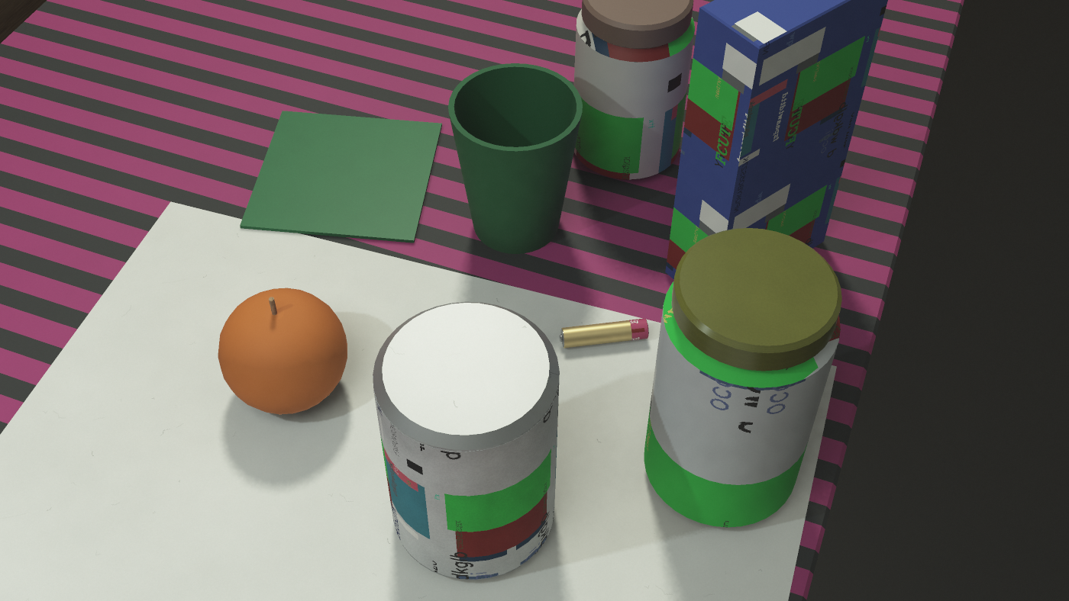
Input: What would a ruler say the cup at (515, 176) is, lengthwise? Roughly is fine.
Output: 4 in
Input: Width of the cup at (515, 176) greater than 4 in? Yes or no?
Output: no
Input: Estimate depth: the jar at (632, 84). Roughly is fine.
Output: 26 in
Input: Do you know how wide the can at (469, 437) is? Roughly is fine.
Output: 3 in
